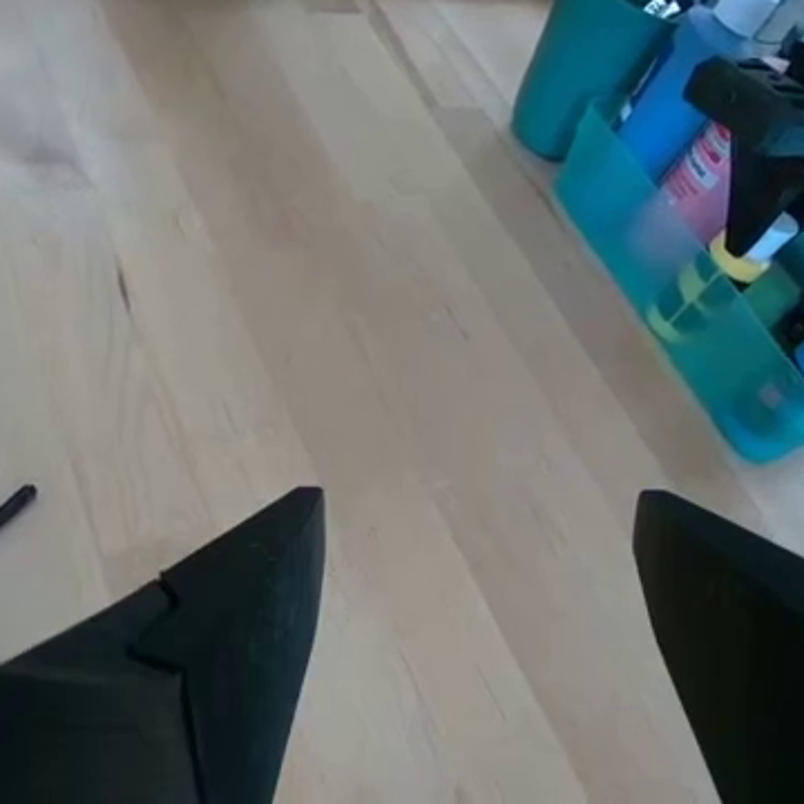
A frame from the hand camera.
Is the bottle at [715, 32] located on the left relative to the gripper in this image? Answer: nope
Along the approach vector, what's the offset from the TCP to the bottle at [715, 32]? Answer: The fingertips would draw level with the bottle at [715, 32] after a forward move of 35.0 centimeters.
